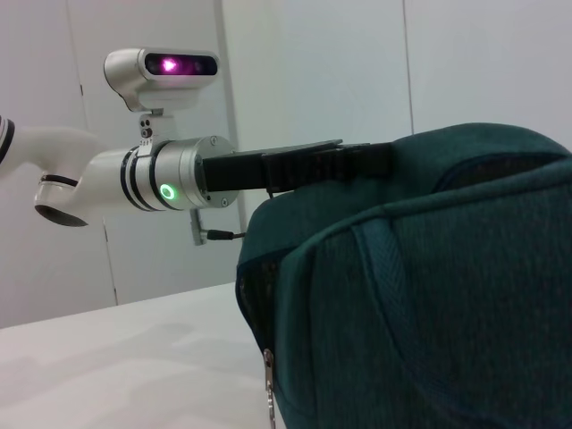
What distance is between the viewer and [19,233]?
1327mm

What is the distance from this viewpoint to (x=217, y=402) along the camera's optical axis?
0.498m

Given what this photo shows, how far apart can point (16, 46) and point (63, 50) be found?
9.8 cm

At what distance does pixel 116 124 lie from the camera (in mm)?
1323

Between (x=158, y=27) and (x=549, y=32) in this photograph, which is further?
(x=158, y=27)

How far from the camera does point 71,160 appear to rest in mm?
510

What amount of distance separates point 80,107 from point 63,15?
20.6cm

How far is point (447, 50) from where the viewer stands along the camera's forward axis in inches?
26.35

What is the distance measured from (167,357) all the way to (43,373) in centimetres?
13.0

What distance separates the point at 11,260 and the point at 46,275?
8.9 centimetres

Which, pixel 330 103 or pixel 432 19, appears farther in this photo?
pixel 330 103

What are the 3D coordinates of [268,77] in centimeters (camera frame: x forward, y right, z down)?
(113.9, -4.9, -29.3)

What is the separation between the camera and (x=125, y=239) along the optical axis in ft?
4.627

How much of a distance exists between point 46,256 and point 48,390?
2.942 ft

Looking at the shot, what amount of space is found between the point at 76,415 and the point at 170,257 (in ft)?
3.220

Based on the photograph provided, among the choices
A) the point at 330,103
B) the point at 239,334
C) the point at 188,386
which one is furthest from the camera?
the point at 330,103

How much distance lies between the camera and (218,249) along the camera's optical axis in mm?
1494

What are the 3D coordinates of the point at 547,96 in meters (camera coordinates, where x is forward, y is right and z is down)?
(0.556, 0.260, -0.122)

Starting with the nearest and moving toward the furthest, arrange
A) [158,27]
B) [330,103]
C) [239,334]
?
[239,334] < [330,103] < [158,27]

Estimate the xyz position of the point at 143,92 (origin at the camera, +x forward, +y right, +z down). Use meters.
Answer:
(0.466, -0.127, -0.106)

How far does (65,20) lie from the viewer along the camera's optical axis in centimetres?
124.2

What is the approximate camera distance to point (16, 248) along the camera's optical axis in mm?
1334

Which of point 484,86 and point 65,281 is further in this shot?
point 65,281
